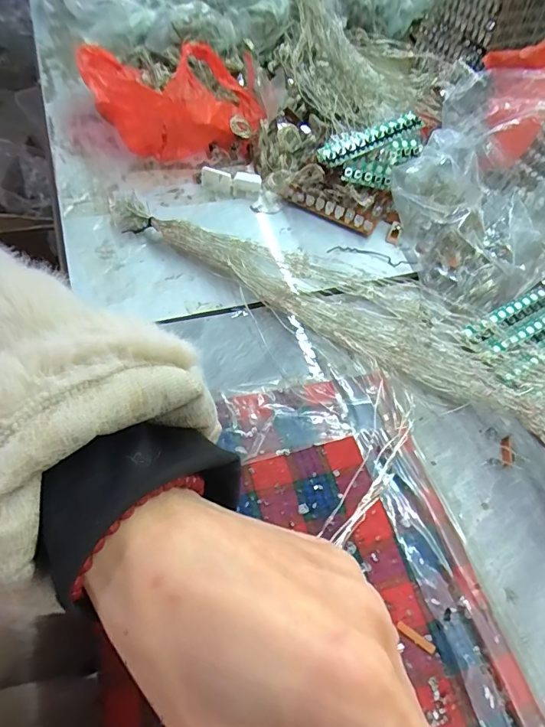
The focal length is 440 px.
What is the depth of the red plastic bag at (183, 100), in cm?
43.3
